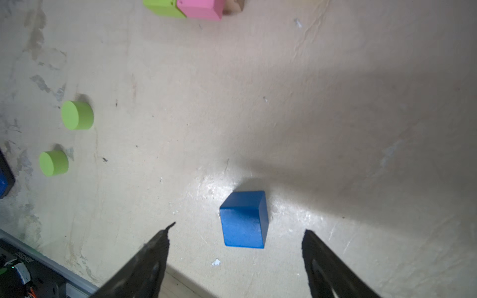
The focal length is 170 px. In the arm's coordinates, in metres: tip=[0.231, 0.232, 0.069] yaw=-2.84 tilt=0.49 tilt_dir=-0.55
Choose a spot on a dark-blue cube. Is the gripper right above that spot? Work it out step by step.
Dark-blue cube: pixel (243, 219)
Going straight down, the gripper lands at: (246, 219)
Error right in the picture ≈ -0.001 m
Error up in the picture ≈ -0.001 m
Picture right, in the arm's axes = (cos(yaw), sin(yaw)) = (cos(-2.84), sin(-2.84)) = (-0.955, -0.297)
Picture up, in the arm's axes = (-sin(yaw), cos(yaw)) = (0.297, -0.955)
Move = error right × picture right + error up × picture up = -0.001 × (-0.955, -0.297) + (-0.001) × (0.297, -0.955) = (0.001, 0.001) m
Target = tip + move = (0.231, 0.232) + (0.001, 0.001) = (0.232, 0.233) m
Distance to move = √(0.001² + 0.001²) = 0.001 m
Lined up (within 0.02 m)? 0.001 < 0.02, so yes
